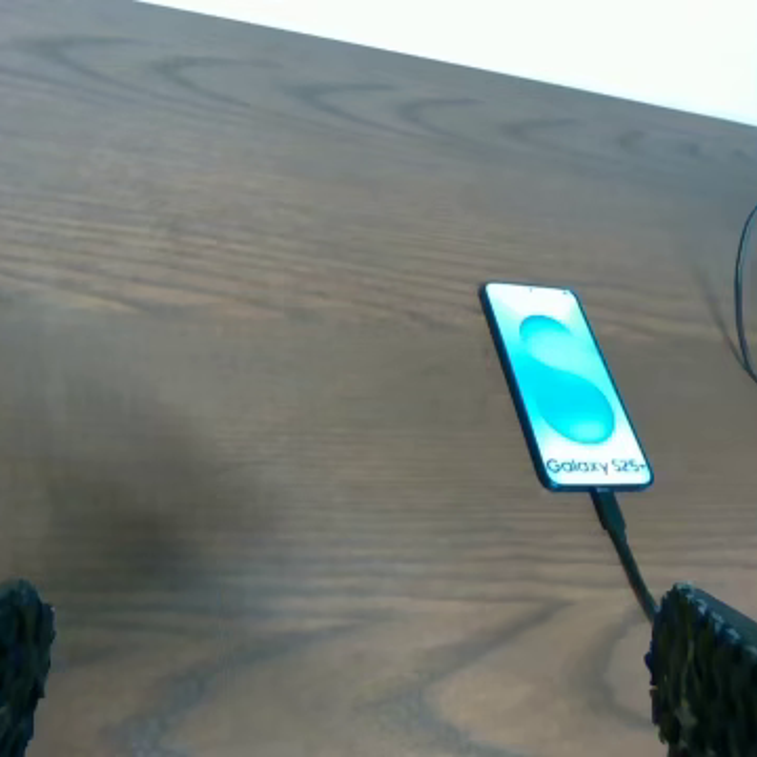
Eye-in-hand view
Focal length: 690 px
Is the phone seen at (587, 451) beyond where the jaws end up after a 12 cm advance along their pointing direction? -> yes
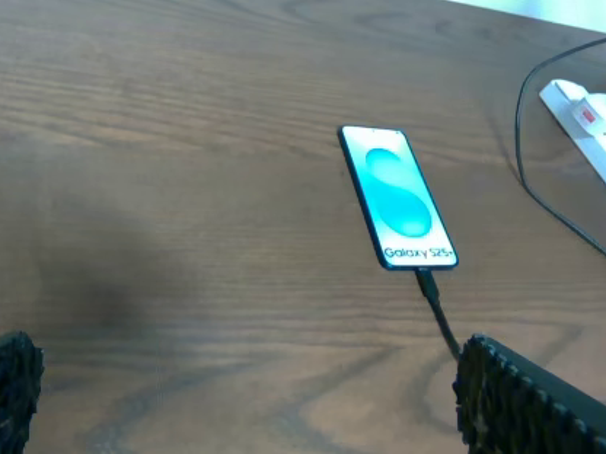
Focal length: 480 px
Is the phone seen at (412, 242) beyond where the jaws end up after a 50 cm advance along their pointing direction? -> no
